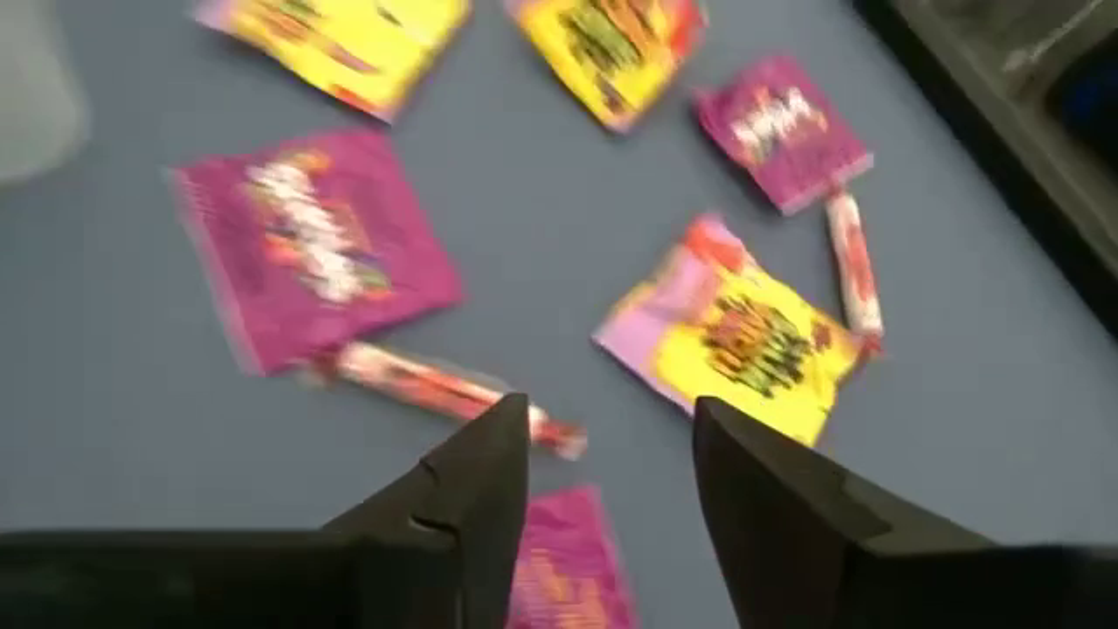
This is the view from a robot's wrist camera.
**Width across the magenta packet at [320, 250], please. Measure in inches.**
2.8 inches

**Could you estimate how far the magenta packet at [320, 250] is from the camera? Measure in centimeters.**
19.2 centimeters

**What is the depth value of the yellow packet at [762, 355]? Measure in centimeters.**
21.0 centimeters

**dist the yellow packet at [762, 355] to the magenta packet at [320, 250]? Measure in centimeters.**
16.2 centimeters

